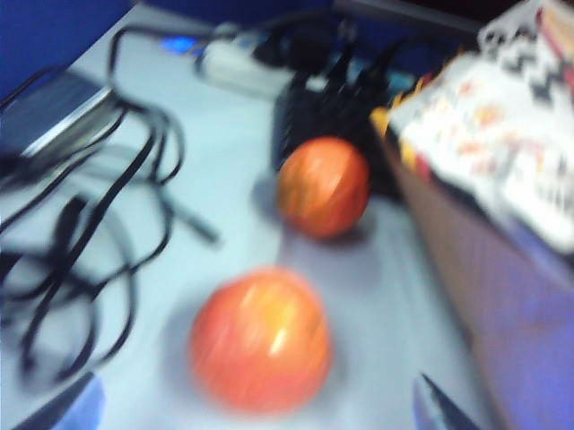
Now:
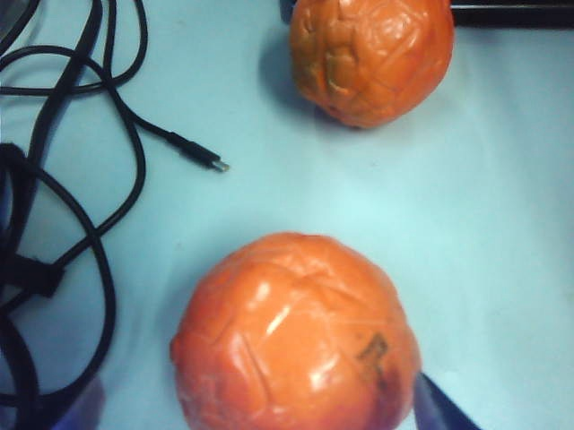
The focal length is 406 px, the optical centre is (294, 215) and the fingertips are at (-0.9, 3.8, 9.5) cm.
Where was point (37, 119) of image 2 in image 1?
[110, 188]
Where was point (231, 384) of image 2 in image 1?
[236, 332]
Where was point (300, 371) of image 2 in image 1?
[275, 326]
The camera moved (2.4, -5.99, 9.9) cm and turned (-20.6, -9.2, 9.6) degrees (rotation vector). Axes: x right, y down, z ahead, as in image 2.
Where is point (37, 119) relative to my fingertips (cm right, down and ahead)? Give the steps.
In image 1: (110, 188)
Lens distortion: small
Without the rotation = (110, 188) rotated by (20.6, 9.2, -9.6) degrees = (159, 66)
Shift in x = 159 - 37 = 122 px
Pixels from centre = 159 - 294 = -135 px
Depth = (focal length * move right - pixels from centre * move ahead) / shift = (406 * 2.4 - (-135) * 9.9) / 122 = (974.4 - (-1336.5)) / 122 = 2310.9 / 122 = 18.9 cm
Right of the camera = (x - centre x) * depth / focal length = (37 - 294) * 18.9 / 406 = -12.0 cm
Down from the camera = (y - centre y) * depth / focal length = (119 - 215) * 18.9 / 406 = -4.5 cm
Offset = (right, down, depth) - fingertips = (-12.0, -4.5, 18.9) - (-0.9, 3.8, 9.5) = (-11.1, -8.3, 9.4) cm
Between the fingers? no
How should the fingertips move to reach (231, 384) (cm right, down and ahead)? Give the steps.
In image 1: (236, 332)
Lens distortion: small
Without the rotation = (236, 332) rotated by (20.6, 9.2, -9.6) degrees = (310, 185)
Shift in y = 185 - 384 = -199 px
Pixels from centre = 185 - 215 = -30 px
Depth = (focal length * move down - pixels from centre * move ahead) / shift = (406 * (-5.99) - (-30) * 9.9) / (-199) = (-2431.94 - (-297)) / (-199) = -2134.94 / (-199) = 10.7 cm
Right of the camera = (x - centre x) * depth / focal length = (231 - 294) * 10.7 / 406 = -1.7 cm
Down from the camera = (y - centre y) * depth / focal length = (384 - 215) * 10.7 / 406 = 4.5 cm
Offset = (right, down, depth) - fingertips = (-1.7, 4.5, 10.7) - (-0.9, 3.8, 9.5) = (-0.8, 0.7, 1.2) cm
Between the fingers? maybe
